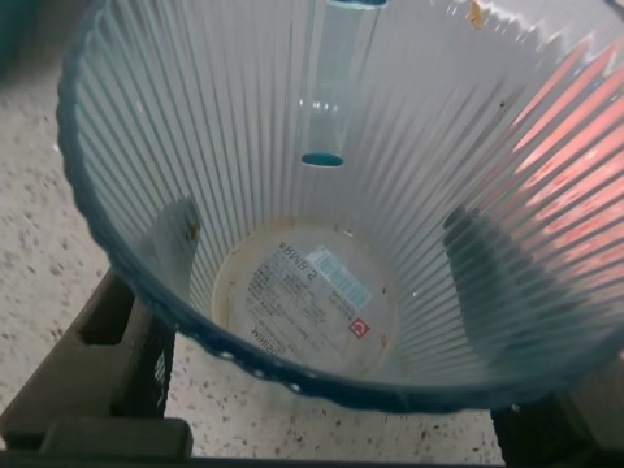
<question>Order point column 195, row 350 and point column 65, row 352 by distance to the camera: which is closest? Use a full sentence.</question>
<answer>In the depth comparison of point column 195, row 350 and point column 65, row 352, the closer one is point column 65, row 352.</answer>
<question>Can you tell how far point column 234, row 437 is from the camera (millimeters)? Use a full sentence.</question>
<answer>The z-distance from the camera to point column 234, row 437 is 182mm.</answer>
<question>What depth does the camera see point column 271, row 443 at (millimeters)? Use a full sentence.</question>
<answer>In camera coordinates, point column 271, row 443 has a depth of 184mm.</answer>
<question>Point column 234, row 437 from point column 20, row 208, distance (millimeters)? Use a full sentence.</question>
<answer>In the real scene, point column 234, row 437 and point column 20, row 208 are separated by 150mm, point to point.</answer>
<question>From the camera, how far is point column 310, row 425 (millimeters)? Use a full sentence.</question>
<answer>From where the picture was taken, point column 310, row 425 is about 190mm away.</answer>
<question>What's the spatial distance between point column 66, row 320 and point column 65, row 352 (millimeters)? Use a full sentence.</question>
<answer>The distance from point column 66, row 320 to point column 65, row 352 is 131mm.</answer>
<question>Distance between point column 271, row 443 and point column 310, row 425 please
(in millimeters) Use a full sentence.</question>
<answer>The segment joining point column 271, row 443 and point column 310, row 425 has a length of 19mm.</answer>
